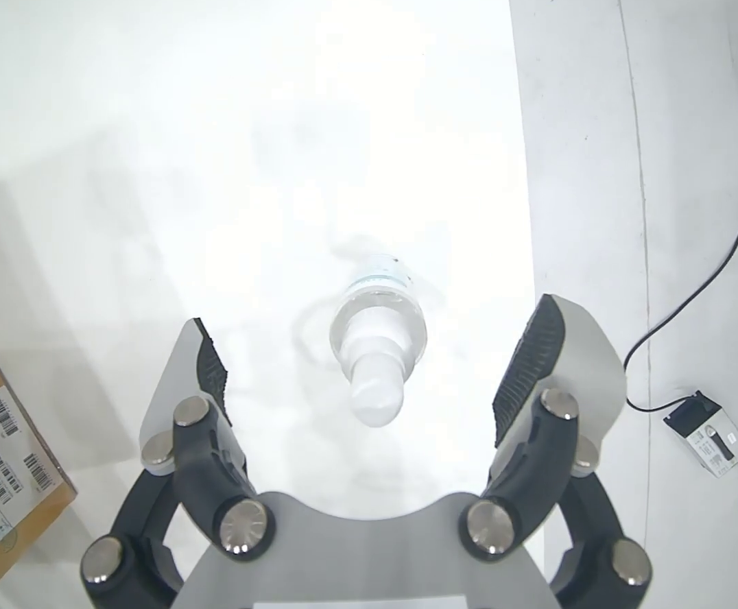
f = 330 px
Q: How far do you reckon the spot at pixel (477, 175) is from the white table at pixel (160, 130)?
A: 7.7in
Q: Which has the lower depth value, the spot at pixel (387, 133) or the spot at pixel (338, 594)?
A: the spot at pixel (338, 594)
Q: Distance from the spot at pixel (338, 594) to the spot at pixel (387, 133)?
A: 7.9in
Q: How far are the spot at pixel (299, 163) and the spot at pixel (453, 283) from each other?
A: 4.9in
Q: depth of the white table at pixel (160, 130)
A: 7.6in
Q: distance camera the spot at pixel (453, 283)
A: 8.7in
